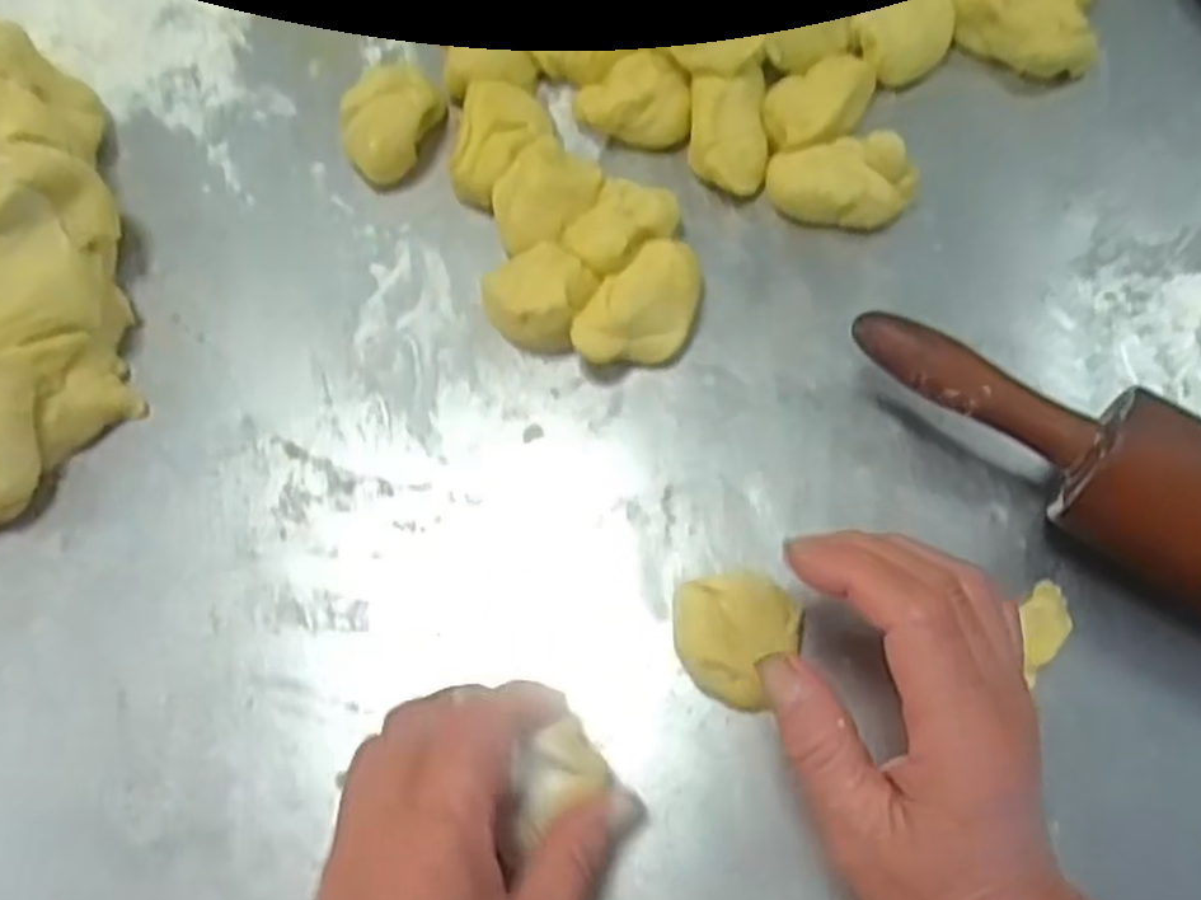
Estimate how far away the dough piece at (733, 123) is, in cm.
42.4
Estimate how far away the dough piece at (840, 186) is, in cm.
41.8
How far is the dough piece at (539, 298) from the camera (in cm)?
40.3
